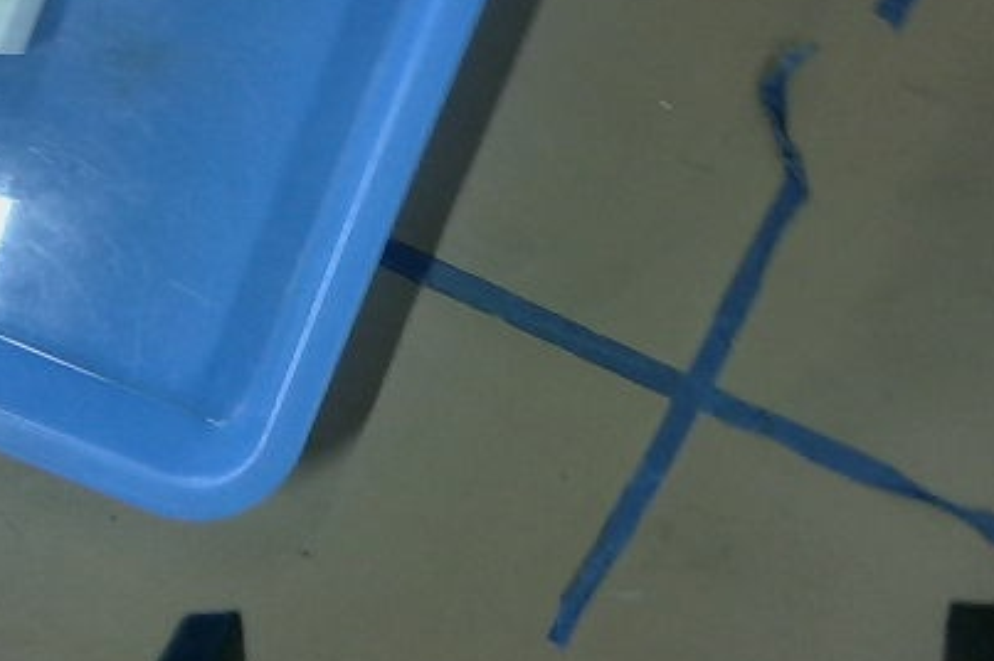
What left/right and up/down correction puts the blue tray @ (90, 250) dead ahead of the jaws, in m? left 0.150 meters and up 0.023 meters
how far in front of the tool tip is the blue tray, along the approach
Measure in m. roughly 0.226 meters
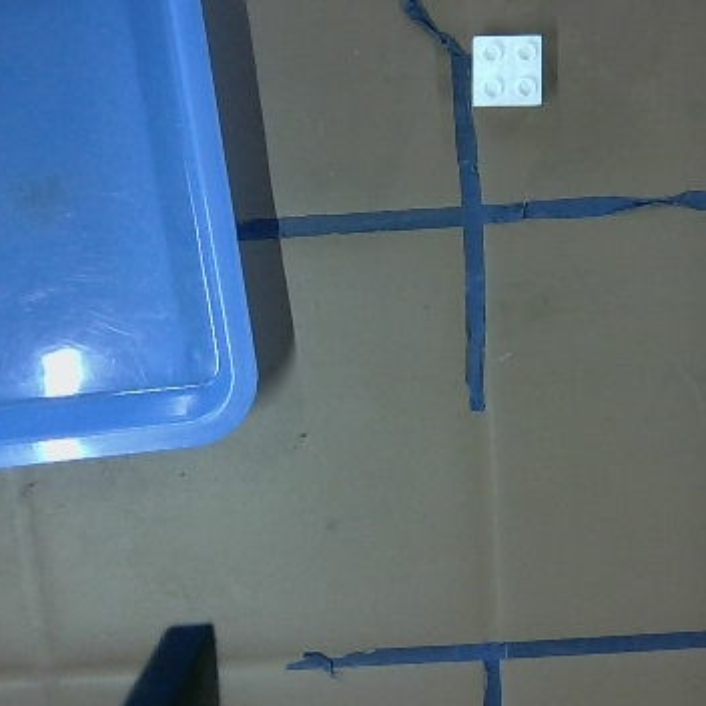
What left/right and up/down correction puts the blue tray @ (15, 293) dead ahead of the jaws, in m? left 0.222 meters and up 0.028 meters
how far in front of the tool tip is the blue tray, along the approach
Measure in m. roughly 0.317 meters
